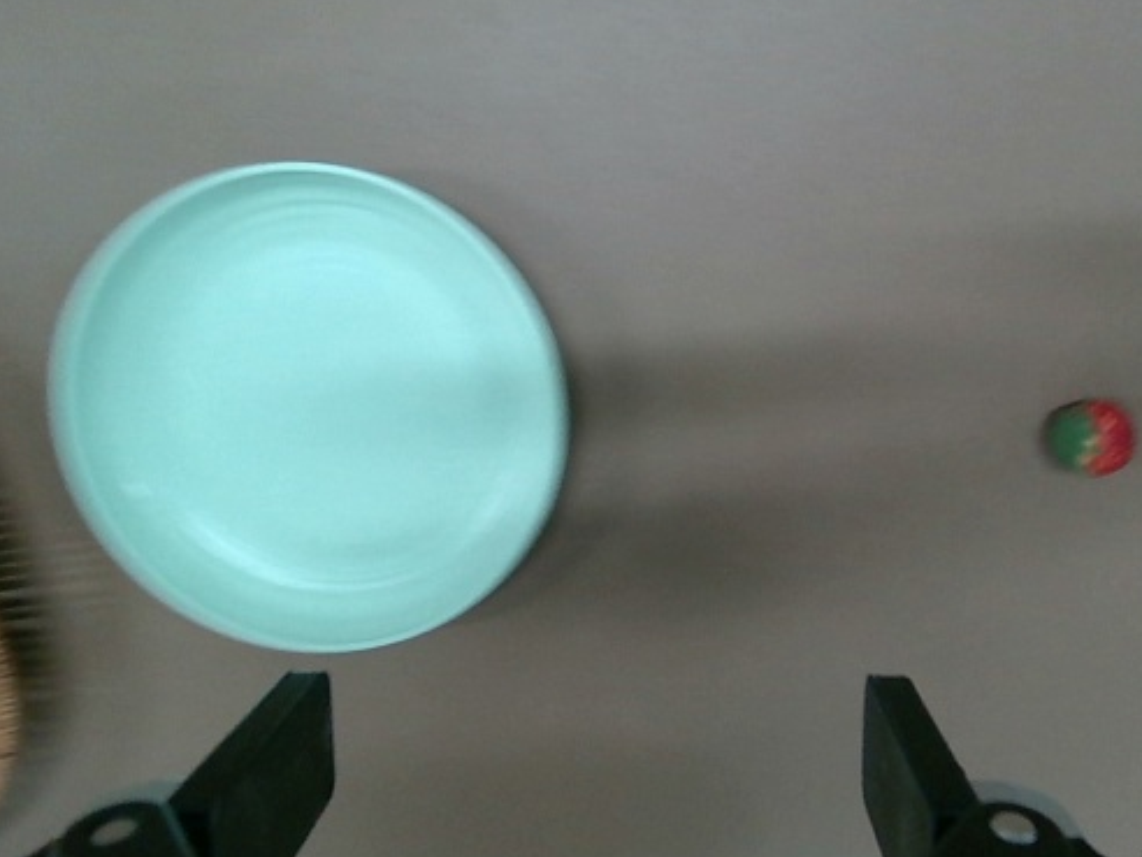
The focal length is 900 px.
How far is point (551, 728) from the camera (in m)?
0.404
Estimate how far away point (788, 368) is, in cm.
37.6
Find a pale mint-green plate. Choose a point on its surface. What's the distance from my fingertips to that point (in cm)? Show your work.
Where the fingertips would meet: at (600, 694), depth ≈ 16.4 cm
Pale mint-green plate: at (312, 391), depth ≈ 37.2 cm
Forward = object depth − fingertip depth = 37.2 − 16.4 = 20.8 cm
Right of the fingertips ≈ -13.3 cm
Down from the fingertips ≈ -4.7 cm
Straight-line distance = √(forward² + right² + down²) = √(20.8² + (-13.3)² + (-4.7)²) = 25.1 cm
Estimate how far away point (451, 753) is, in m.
0.406
